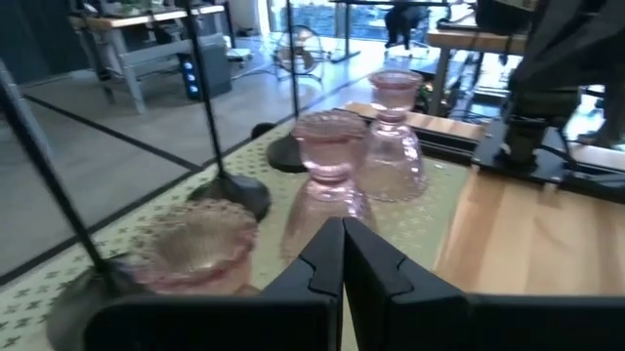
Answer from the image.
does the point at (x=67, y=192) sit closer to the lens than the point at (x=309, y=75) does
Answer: Yes.
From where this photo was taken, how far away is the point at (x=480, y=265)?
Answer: About 1.3 feet from the camera.
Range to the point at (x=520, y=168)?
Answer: 1.7 feet.
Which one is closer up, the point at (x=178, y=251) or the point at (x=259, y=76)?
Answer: The point at (x=178, y=251) is nearer.
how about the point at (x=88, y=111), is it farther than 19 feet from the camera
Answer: No.
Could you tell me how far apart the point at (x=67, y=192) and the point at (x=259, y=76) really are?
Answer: Approximately 8.9 feet.
